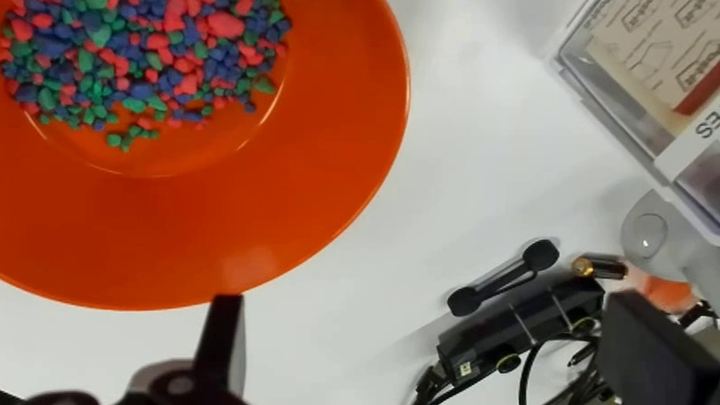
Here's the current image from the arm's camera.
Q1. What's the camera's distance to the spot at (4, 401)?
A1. 147.9 centimeters

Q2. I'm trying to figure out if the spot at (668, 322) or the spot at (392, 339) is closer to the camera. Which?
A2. the spot at (668, 322)

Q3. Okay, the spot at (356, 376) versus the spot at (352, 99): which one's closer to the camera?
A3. the spot at (352, 99)

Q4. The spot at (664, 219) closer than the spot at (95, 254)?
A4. no

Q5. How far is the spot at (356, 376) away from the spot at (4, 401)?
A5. 130.2 centimeters

